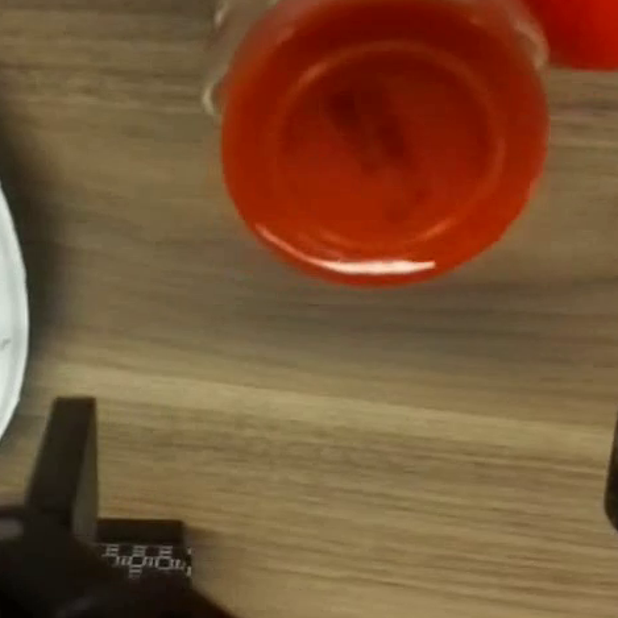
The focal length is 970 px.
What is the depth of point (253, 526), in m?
0.324
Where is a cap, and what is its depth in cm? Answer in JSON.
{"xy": [385, 98], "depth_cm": 12.4}
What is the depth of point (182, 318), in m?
0.280
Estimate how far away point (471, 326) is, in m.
0.271
